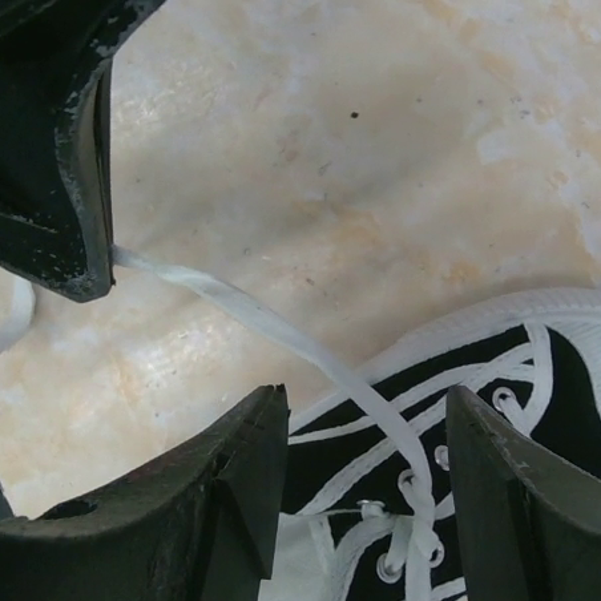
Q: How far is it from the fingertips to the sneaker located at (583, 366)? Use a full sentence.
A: The gap from the gripper tips to the sneaker located at (583, 366) is around 93 mm.
